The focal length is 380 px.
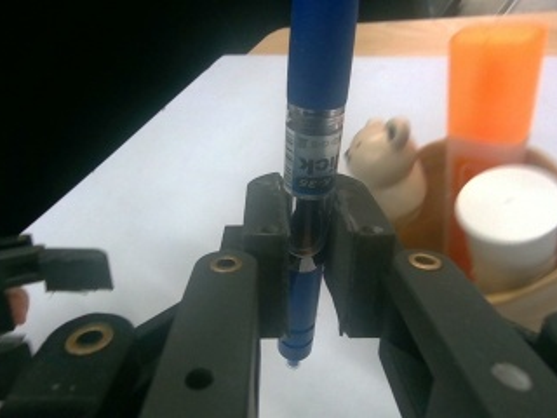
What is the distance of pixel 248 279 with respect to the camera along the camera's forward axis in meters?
0.07

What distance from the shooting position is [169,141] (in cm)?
43.9

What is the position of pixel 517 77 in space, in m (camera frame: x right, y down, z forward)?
(0.074, -0.040, 0.116)

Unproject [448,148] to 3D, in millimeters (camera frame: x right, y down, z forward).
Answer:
(66, -23, 148)

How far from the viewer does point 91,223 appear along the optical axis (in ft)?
1.26

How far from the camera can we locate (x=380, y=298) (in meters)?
0.08

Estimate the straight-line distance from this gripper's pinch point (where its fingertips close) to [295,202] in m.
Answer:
0.03

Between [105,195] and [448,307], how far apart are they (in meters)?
0.42

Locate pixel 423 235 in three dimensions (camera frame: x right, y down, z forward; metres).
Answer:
(0.064, 0.012, 0.167)

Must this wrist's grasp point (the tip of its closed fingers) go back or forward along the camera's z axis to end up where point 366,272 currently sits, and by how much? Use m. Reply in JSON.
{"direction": "back", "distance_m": 0.035}

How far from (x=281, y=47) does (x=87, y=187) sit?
30.9cm

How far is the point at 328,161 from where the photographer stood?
0.08 m

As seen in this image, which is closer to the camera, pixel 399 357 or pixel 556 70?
pixel 399 357

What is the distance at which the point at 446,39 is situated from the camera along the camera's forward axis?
38.1 cm

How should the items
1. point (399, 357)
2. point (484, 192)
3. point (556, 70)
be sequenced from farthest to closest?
point (556, 70)
point (484, 192)
point (399, 357)

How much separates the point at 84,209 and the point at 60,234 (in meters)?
0.04

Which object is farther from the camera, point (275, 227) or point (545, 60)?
point (545, 60)

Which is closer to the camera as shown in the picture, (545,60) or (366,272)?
(366,272)

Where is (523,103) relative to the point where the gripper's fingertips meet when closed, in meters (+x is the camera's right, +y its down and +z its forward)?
(0.070, -0.040, 0.009)

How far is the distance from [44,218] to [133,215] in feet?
0.49

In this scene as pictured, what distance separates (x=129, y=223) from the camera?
0.36 m

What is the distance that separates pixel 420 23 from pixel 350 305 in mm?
436

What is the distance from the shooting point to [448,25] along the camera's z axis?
0.40m

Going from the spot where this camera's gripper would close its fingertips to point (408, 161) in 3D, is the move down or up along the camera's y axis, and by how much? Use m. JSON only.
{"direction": "up", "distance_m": 0.024}

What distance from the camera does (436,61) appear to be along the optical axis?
331 mm

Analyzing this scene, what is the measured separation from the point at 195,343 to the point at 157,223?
303 mm

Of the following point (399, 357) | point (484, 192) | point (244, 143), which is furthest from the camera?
point (244, 143)
